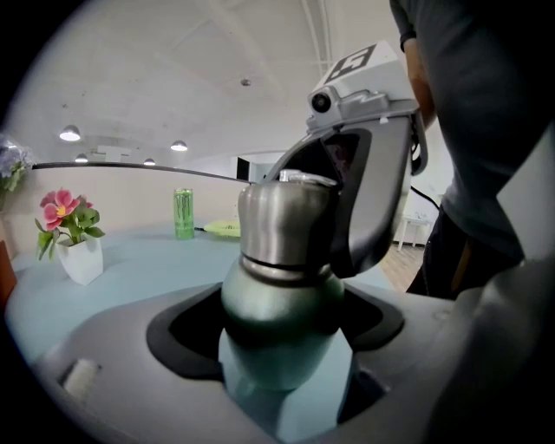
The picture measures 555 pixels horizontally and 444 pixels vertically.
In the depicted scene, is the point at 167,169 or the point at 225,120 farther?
the point at 225,120

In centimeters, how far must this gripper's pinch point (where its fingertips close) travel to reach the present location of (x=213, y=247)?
27.1

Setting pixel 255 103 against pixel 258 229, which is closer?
pixel 258 229

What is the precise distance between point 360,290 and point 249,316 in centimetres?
8.4

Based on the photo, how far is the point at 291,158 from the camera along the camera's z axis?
0.342 feet

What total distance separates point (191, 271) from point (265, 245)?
210 mm

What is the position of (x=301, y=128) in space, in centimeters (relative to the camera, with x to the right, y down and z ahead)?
(65.1, -254.4, 308.0)

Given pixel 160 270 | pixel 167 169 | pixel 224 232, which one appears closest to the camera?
pixel 160 270

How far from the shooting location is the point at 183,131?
11.909 feet

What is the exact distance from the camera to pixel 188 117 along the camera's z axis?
303.0 cm

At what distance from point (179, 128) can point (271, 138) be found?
3526 millimetres

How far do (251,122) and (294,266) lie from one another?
4.48 meters

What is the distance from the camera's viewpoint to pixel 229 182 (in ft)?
3.06

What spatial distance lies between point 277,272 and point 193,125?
5.63m

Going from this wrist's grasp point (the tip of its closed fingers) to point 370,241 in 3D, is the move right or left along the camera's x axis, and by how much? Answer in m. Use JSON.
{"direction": "right", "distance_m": 0.021}

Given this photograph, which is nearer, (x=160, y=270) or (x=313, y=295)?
(x=313, y=295)

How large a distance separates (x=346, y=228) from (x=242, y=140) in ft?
14.96

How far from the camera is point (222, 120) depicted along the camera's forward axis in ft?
11.34

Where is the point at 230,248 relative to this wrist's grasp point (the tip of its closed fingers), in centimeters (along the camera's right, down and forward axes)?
(-12.9, 1.5, 21.0)

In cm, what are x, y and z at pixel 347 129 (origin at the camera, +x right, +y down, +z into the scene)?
(5.1, -6.7, 7.7)

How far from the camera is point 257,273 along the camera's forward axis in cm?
7.7

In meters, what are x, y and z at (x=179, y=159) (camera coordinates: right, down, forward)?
(-4.266, -2.730, 4.543)

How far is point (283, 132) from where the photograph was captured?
3238mm

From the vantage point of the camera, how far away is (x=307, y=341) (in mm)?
70

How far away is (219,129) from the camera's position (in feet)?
11.87

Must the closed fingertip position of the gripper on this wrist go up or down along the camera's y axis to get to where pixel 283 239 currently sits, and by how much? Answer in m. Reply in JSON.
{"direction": "up", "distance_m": 0.044}

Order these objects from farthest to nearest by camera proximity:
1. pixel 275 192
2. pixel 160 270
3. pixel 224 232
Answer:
pixel 224 232
pixel 160 270
pixel 275 192
